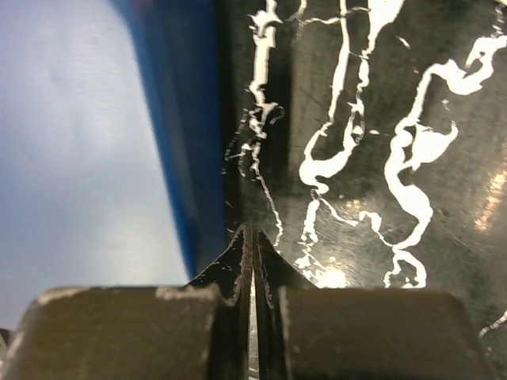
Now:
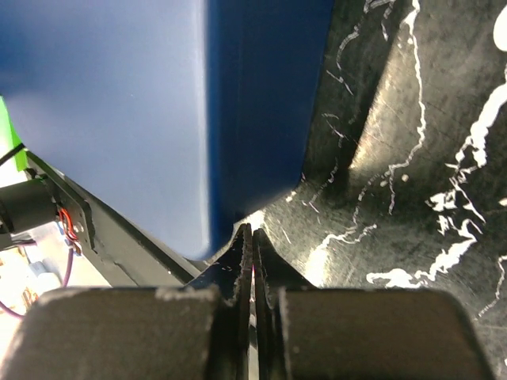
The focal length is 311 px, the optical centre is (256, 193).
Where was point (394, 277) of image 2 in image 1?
hidden
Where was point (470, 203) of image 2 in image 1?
[316, 261]
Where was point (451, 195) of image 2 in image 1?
[306, 258]
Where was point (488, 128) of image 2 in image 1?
[313, 222]
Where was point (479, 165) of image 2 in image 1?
[315, 241]
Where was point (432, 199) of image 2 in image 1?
[296, 262]
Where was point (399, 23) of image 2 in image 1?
[249, 168]
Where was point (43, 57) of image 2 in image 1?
out of view
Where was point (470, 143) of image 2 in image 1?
[307, 230]
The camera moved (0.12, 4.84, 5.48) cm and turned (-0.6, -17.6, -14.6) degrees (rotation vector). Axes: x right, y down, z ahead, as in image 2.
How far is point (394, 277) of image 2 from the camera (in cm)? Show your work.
Match in image 1: hidden, so can't triangulate
Depth by eye ≈ 13.6 cm
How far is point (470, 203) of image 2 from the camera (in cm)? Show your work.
Match in image 1: (316, 261)
Lens distortion: small
Without the rotation = (316, 261) rotated by (0.6, 17.6, 14.6) degrees = (402, 292)
Parallax in y = 292 - 203 = 89 px
Pixels from centre = 292 - 193 = 99 px
Depth = (focal length · move down - pixels from centre · move ahead) / parallax = (311 · 4.84 - 99 · 5.48) / 89 = (1505.24 - 542.52) / 89 = 962.72 / 89 = 10.8 cm
